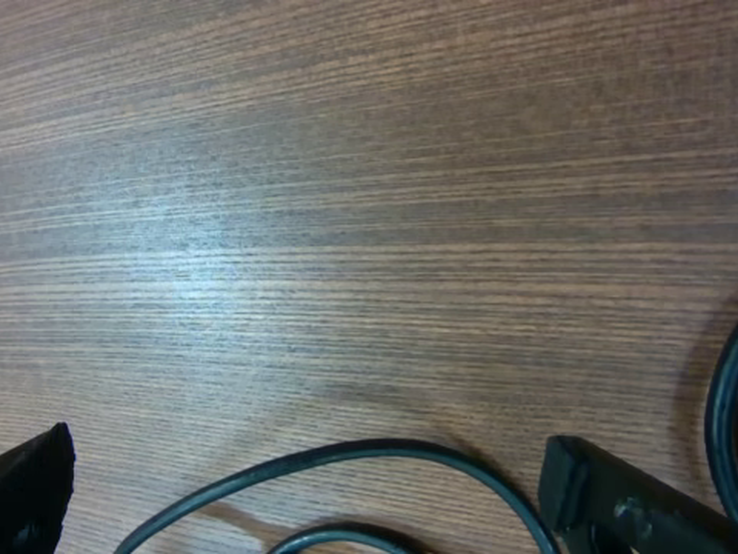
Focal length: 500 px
- Estimate the extra distance from the camera to the spot at <223, 279> compared with the spot at <671, 256>. [cm]
- roughly 4.1 cm
- Nearer to camera: the spot at <683, 236>, or the spot at <574, 527>?
- the spot at <574, 527>
- Under 21 cm from the camera, the spot at <501, 143>? True or false?
- true
- I want to know how far the spot at <252, 405> is from the camera. [cm]
- roughly 18.8 cm
- From the spot at <574, 527>, how far is the spot at <252, 405> in cm?
- roughly 12.5 cm
- Guess how far the spot at <571, 280> is from the lens. [cm]
- roughly 15.8 cm
